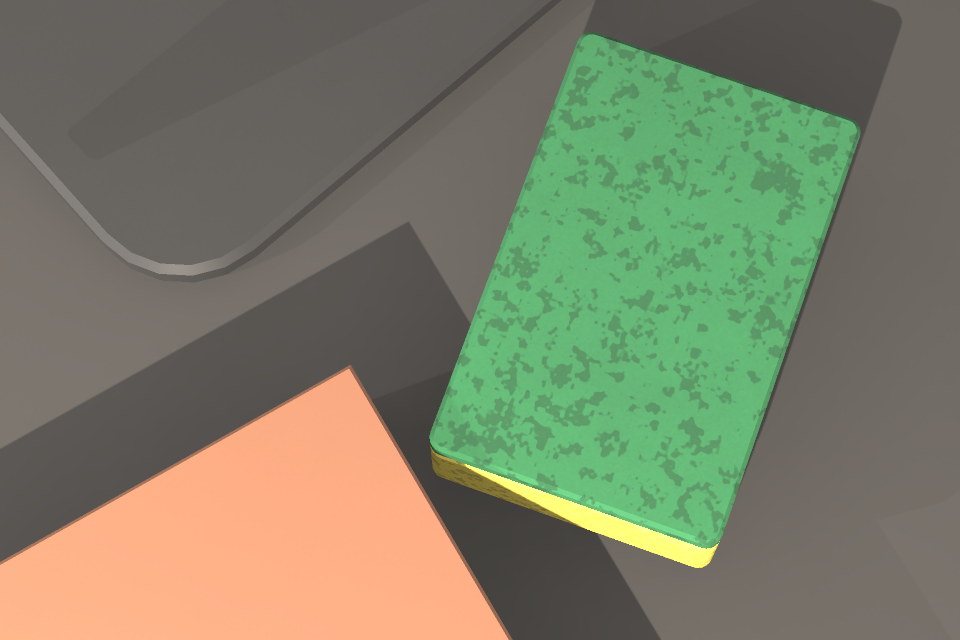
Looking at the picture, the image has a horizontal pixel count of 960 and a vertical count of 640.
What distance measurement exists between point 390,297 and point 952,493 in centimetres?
14.1

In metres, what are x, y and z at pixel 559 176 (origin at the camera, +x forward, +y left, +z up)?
(0.621, -0.018, 0.033)

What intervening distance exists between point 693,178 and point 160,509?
0.470 ft

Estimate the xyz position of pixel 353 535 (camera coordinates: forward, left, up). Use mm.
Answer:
(592, 28, -47)

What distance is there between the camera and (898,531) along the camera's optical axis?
2.072 feet

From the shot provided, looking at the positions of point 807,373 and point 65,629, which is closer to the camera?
point 65,629

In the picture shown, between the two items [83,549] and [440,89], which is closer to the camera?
[83,549]

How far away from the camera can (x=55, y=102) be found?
0.649 m

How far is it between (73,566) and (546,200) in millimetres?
135

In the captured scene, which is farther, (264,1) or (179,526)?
(264,1)

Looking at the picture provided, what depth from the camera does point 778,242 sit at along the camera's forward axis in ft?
2.022

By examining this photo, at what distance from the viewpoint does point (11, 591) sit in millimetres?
589

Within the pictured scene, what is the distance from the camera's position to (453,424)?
0.606 meters

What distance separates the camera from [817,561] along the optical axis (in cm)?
63.0

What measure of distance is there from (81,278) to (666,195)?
0.468 ft

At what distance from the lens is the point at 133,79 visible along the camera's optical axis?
65.1 centimetres

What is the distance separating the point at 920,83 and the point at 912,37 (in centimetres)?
1.2

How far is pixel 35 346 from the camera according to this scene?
0.644 metres

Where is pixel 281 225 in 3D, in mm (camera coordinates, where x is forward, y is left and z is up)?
(643, 47, 23)

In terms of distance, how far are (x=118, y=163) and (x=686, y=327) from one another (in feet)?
0.469

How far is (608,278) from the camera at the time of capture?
614 mm
